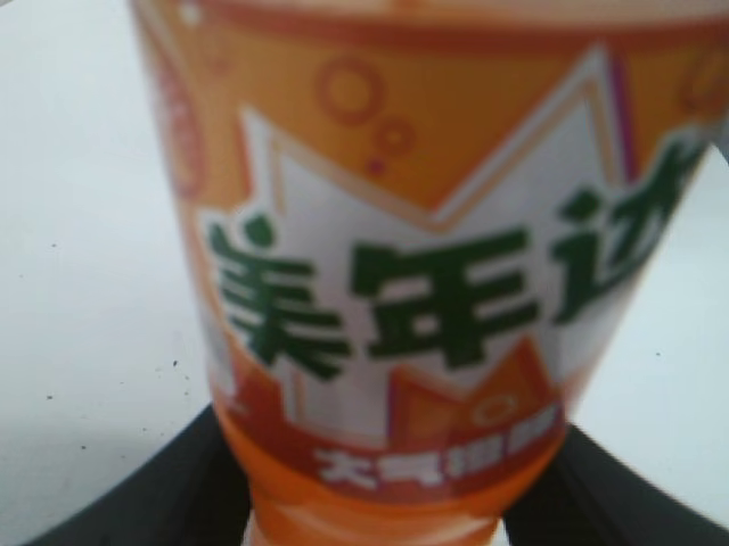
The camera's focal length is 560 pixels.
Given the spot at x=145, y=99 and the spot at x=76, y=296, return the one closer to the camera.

The spot at x=76, y=296.

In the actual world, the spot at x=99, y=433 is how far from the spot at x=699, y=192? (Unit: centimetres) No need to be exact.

31 cm.

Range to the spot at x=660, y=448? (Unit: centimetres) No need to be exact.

19 cm.

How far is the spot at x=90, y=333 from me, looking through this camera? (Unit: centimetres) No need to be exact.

22 cm.

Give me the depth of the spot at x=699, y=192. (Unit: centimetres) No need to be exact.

30 cm.

